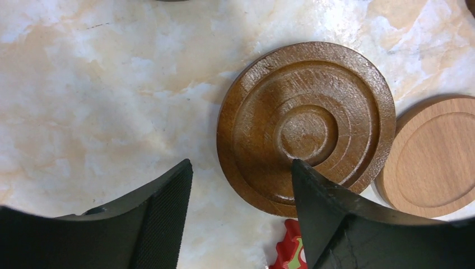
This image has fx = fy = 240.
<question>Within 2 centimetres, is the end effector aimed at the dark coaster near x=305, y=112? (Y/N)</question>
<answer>N.</answer>
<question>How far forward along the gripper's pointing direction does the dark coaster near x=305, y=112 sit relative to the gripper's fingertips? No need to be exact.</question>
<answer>2 centimetres.</answer>
